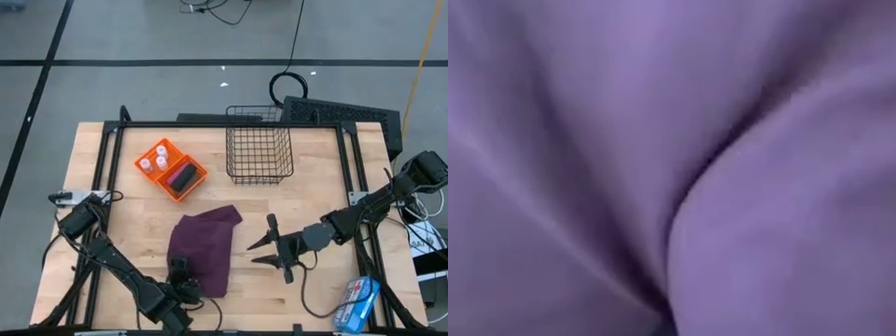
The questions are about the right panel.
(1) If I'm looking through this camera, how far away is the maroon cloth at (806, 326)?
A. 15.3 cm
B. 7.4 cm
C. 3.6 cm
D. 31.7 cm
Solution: B
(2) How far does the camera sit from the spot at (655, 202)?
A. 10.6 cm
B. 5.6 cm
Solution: A
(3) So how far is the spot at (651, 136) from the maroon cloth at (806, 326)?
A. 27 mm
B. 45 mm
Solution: B
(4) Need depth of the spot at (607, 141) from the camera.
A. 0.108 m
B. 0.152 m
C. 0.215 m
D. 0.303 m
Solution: A
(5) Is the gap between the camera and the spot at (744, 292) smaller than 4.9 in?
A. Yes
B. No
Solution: A
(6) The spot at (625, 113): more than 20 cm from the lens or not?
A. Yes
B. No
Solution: B
